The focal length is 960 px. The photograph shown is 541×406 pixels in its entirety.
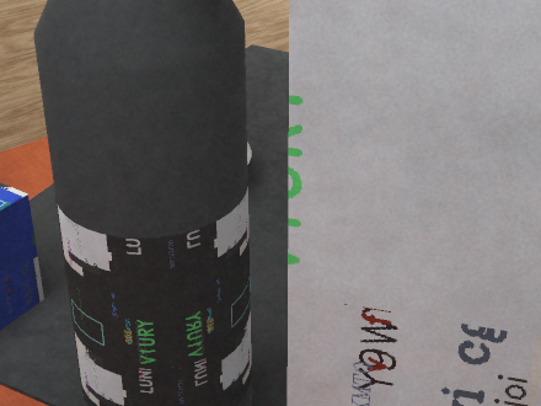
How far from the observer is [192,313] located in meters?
0.43

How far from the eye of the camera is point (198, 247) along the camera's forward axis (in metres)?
0.42

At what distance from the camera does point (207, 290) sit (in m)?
0.43

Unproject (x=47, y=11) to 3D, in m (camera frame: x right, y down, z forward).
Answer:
(-0.090, -0.077, 0.383)

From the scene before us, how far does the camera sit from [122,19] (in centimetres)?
36.2

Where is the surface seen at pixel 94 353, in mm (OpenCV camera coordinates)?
(-83, 70, 453)

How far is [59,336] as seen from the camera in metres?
0.59

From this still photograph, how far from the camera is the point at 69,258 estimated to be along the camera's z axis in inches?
17.13

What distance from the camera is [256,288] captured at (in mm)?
630

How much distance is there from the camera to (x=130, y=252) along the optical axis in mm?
410

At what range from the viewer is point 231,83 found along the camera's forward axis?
0.39m
